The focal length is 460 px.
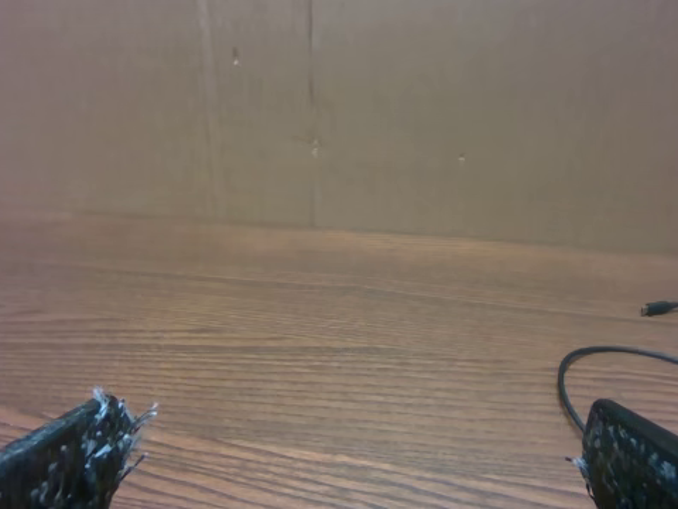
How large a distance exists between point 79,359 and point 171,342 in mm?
74

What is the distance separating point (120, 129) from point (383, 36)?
0.389 meters

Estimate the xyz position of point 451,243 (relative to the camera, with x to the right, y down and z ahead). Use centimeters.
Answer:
(14.9, -1.4, 60.1)

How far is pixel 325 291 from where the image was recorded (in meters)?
0.498

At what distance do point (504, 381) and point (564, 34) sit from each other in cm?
39.0

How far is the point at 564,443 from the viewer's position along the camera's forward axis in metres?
0.309

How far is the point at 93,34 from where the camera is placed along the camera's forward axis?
0.611 meters

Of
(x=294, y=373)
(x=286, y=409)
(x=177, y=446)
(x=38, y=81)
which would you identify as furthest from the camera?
(x=38, y=81)

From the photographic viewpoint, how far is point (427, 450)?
12.14 inches

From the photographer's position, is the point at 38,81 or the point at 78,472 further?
the point at 38,81

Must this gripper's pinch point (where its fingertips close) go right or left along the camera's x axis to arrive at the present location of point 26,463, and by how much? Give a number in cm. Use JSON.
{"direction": "left", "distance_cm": 4.9}

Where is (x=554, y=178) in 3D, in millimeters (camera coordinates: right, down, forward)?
(272, -95, 562)

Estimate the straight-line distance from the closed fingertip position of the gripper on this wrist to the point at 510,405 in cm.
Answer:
29.0

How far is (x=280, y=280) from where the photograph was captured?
0.522 meters

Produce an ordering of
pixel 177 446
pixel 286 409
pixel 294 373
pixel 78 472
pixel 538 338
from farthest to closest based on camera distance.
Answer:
pixel 538 338
pixel 294 373
pixel 286 409
pixel 177 446
pixel 78 472

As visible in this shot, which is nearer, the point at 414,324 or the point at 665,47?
the point at 414,324

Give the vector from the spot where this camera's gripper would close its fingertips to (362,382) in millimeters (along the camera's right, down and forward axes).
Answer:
(14, 69, 275)

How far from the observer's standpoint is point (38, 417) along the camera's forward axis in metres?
0.344

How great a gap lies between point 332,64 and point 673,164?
430 millimetres

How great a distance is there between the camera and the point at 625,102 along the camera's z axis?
1.673 ft

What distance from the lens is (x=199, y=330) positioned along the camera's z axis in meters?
0.440

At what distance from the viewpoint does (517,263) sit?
549 millimetres

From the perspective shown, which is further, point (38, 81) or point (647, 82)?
point (38, 81)

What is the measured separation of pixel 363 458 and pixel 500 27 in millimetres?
472

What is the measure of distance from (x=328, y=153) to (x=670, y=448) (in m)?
0.571

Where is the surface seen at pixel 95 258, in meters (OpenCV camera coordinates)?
(-0.301, 0.004, 0.582)

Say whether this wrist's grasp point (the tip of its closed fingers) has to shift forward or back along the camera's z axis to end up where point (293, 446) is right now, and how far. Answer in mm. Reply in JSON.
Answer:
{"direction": "forward", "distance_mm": 221}
